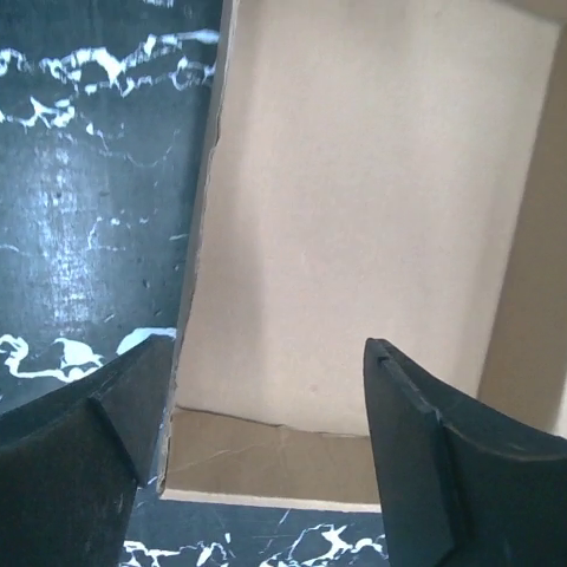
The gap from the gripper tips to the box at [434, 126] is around eighteen centimetres.
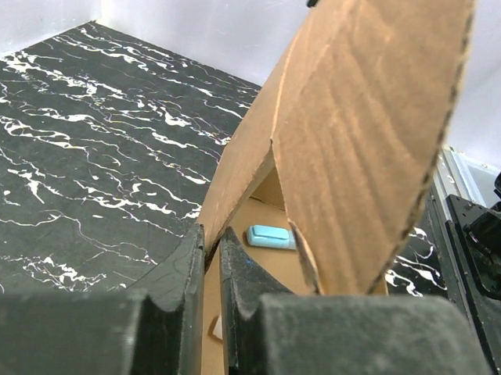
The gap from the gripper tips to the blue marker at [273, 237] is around twenty-four centimetres.
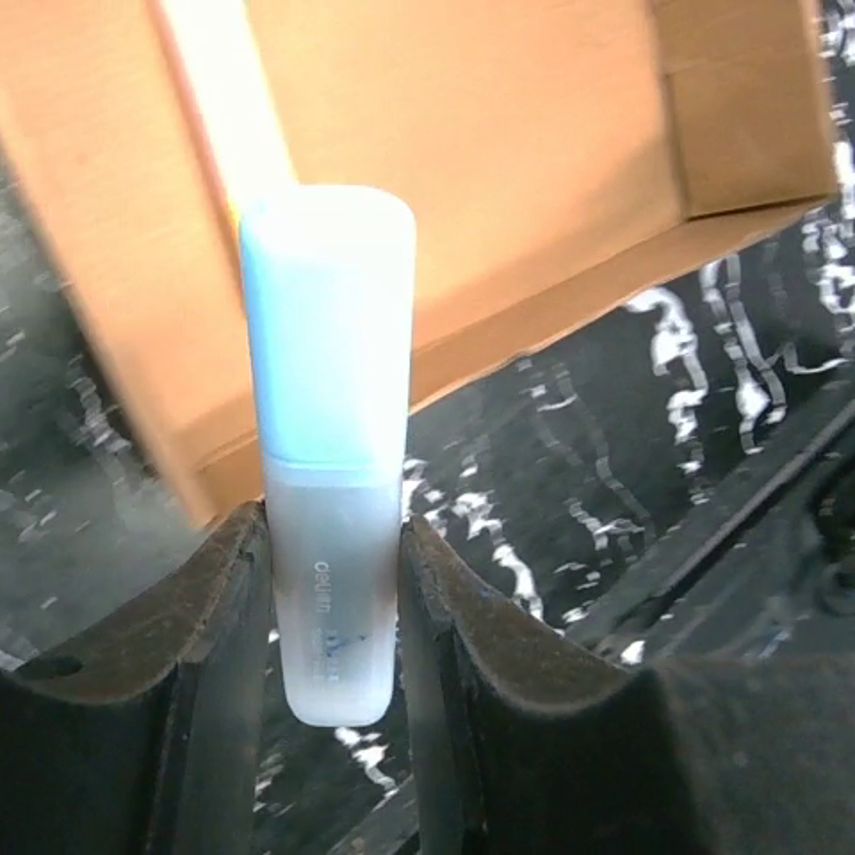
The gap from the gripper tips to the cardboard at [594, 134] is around twenty-three centimetres.
